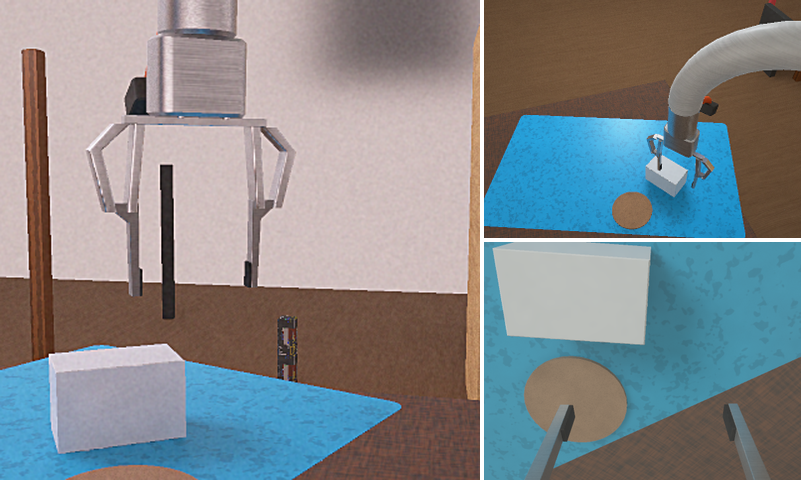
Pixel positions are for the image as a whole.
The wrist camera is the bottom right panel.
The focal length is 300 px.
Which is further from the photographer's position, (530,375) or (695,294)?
(530,375)

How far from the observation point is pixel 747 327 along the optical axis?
0.27 m

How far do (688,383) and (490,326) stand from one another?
19.3 centimetres

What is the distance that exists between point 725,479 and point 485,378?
28.9cm

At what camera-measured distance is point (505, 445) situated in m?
0.34

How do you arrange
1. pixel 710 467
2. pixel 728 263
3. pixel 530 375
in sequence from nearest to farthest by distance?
pixel 728 263, pixel 530 375, pixel 710 467

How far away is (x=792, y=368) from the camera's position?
0.28 m

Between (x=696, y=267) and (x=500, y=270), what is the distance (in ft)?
0.48

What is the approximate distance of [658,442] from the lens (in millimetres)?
333

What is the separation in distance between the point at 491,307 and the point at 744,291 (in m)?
0.22

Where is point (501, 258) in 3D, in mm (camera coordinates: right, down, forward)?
(-87, -63, 187)

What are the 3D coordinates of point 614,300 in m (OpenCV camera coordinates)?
(-0.018, -0.039, 0.196)

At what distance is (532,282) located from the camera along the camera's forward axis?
19.2cm

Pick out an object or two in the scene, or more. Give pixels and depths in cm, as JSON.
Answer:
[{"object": "box", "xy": [574, 290], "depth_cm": 19.4}, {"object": "coaster", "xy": [580, 391], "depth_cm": 29.9}]

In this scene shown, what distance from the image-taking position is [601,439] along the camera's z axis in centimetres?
33.3

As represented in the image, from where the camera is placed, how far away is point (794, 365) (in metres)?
0.28

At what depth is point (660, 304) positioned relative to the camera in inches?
10.19
